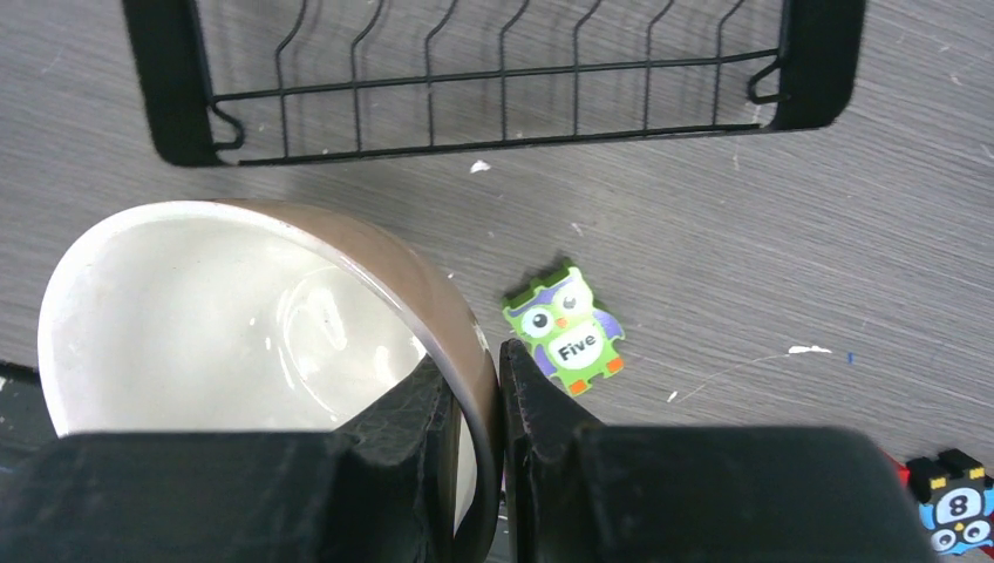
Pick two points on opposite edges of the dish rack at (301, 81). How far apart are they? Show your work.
Real span ≈ 28.5 cm
Edges: (140, 83), (853, 83)
Apparent span = 853 − 140 = 713 px
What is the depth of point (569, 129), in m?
0.27
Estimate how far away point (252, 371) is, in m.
0.16
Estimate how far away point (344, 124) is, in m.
0.27
